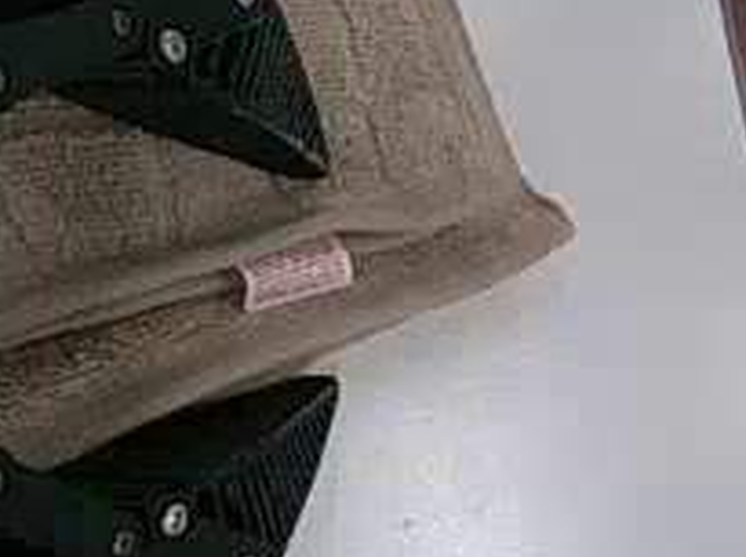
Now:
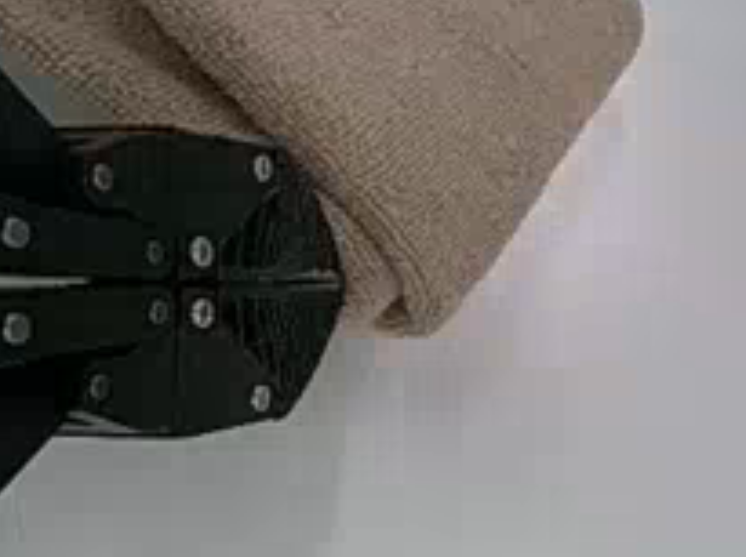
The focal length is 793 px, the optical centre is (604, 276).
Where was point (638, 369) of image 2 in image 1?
out of view
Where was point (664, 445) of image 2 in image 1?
out of view
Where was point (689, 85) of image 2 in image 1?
out of view
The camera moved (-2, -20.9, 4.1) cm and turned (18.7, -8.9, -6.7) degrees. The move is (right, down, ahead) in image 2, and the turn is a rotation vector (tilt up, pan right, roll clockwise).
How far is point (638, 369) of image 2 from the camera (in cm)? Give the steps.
Match in image 1: out of view, so can't triangulate
Depth by eye ≈ 30.9 cm
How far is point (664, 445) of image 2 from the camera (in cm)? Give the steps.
Match in image 1: out of view, so can't triangulate
Depth by eye ≈ 30.5 cm
